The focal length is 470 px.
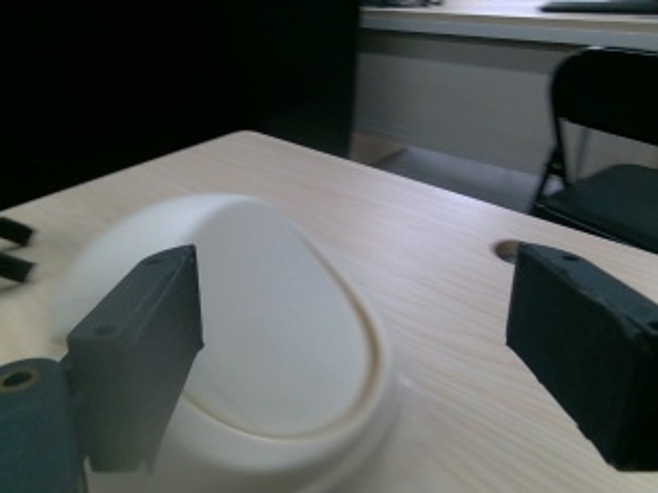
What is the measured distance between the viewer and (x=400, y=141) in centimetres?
192.0

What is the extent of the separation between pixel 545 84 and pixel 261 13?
2.952 feet

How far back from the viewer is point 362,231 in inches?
20.97

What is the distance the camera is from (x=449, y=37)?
161.7 cm

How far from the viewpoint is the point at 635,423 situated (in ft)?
0.231

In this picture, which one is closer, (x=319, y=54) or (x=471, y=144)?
(x=319, y=54)

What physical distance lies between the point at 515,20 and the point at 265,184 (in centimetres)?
121.5

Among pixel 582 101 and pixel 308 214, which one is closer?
pixel 308 214

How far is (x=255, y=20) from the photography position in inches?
51.47

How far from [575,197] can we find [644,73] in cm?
34.7

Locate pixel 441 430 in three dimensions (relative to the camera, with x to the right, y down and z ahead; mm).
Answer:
(74, 123, 312)

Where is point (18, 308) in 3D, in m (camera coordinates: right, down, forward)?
(-0.292, 0.058, 0.423)

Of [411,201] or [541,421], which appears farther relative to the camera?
[411,201]

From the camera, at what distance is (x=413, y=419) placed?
0.320m

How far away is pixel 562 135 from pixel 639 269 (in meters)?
0.711

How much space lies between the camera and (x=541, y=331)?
3.58 inches

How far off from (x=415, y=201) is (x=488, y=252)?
0.432 feet

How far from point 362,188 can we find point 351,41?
110.4cm

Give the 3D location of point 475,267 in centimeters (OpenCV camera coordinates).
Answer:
(14.5, 2.1, 46.7)

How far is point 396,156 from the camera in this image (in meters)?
1.969

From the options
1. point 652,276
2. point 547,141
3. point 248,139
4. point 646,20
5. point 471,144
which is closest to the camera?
point 652,276

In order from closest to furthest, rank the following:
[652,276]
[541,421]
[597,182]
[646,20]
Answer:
[541,421] → [652,276] → [597,182] → [646,20]

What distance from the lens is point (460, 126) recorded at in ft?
5.646
